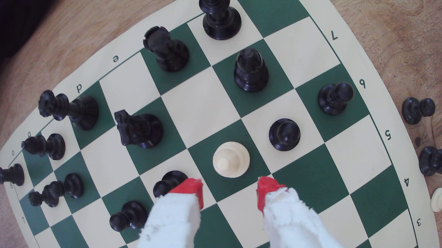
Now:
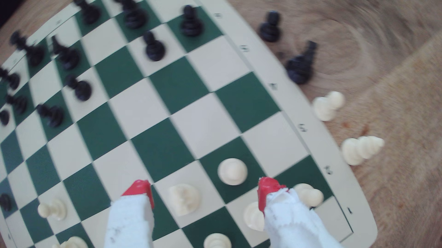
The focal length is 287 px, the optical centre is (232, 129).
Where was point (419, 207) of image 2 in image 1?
out of view
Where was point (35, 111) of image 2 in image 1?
[99, 200]
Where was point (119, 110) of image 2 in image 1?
[231, 216]
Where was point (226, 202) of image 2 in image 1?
out of view
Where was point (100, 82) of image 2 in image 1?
[197, 175]
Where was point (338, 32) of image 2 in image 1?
out of view
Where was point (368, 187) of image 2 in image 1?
out of view
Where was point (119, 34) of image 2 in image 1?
[217, 102]
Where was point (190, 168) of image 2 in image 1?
out of view
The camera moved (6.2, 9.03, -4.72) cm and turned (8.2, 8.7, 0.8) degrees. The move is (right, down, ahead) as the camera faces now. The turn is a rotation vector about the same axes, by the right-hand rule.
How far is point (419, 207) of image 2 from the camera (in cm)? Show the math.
In image 1: out of view, so can't triangulate
Depth by eye ≈ 20.2 cm
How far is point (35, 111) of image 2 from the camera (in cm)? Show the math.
In image 1: (99, 200)
Lens distortion: too large to triangulate
Depth by eye ≈ 19.6 cm
